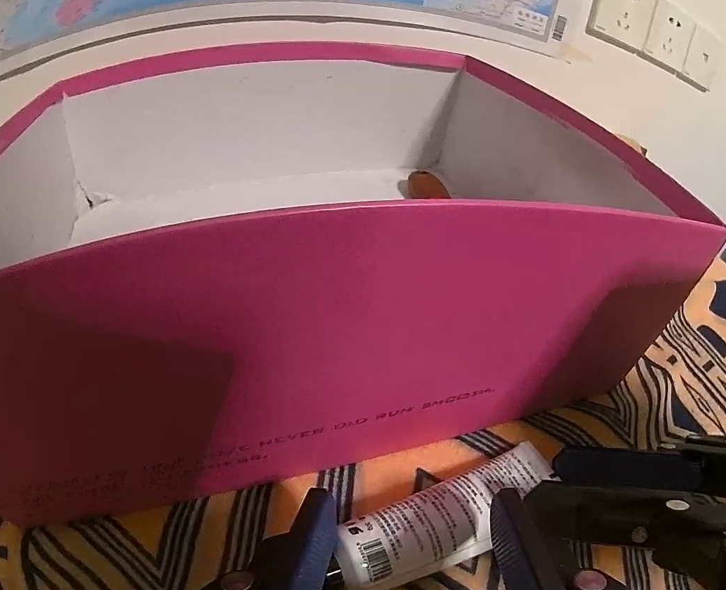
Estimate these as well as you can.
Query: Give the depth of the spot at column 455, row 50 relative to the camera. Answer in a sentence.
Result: The range from the camera to the spot at column 455, row 50 is 34.0 cm.
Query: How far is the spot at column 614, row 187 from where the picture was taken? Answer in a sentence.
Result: The camera sees the spot at column 614, row 187 at a depth of 18.4 cm.
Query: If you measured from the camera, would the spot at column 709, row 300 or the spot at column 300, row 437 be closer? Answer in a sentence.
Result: Comparing the spot at column 709, row 300 and the spot at column 300, row 437, the smaller distance from the camera belongs to the spot at column 300, row 437.
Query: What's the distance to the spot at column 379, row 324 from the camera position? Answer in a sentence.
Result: The spot at column 379, row 324 lies at roughly 10.3 cm from the camera.
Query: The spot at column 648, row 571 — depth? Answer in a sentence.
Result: In this image, the depth of the spot at column 648, row 571 is roughly 11.4 cm.
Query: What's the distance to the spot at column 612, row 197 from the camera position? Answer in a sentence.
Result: The spot at column 612, row 197 lies at roughly 18.6 cm from the camera.
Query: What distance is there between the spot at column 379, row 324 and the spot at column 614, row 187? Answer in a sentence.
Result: The vector from the spot at column 379, row 324 to the spot at column 614, row 187 has a length of 15.6 cm.
